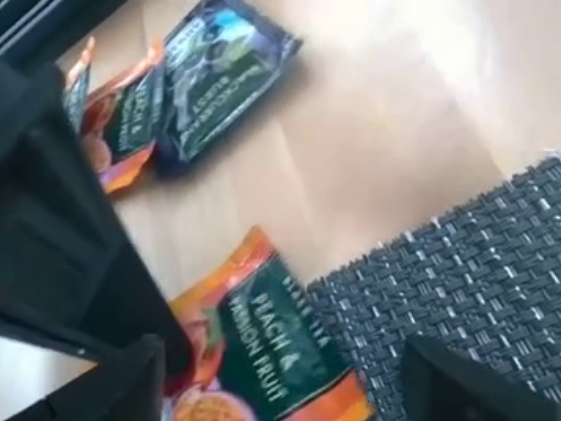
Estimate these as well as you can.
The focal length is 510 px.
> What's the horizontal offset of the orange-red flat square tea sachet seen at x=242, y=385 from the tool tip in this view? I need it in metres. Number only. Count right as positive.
-0.01
